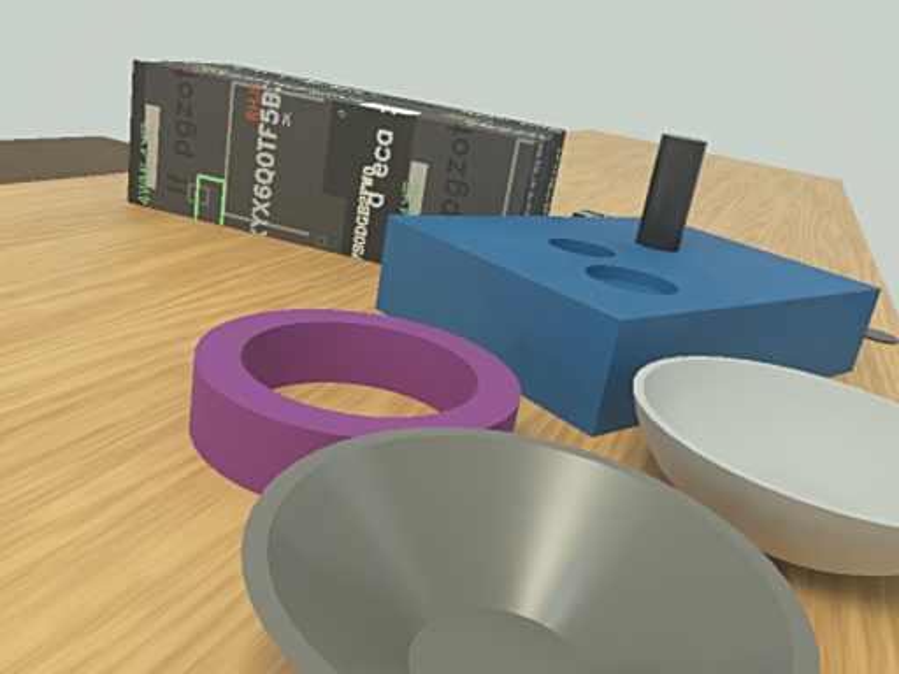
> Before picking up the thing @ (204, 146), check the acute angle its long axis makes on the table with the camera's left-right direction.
17°
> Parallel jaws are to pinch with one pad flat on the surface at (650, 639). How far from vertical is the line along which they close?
42°
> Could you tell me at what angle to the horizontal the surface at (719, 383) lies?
63°
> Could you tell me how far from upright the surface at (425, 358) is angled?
0°
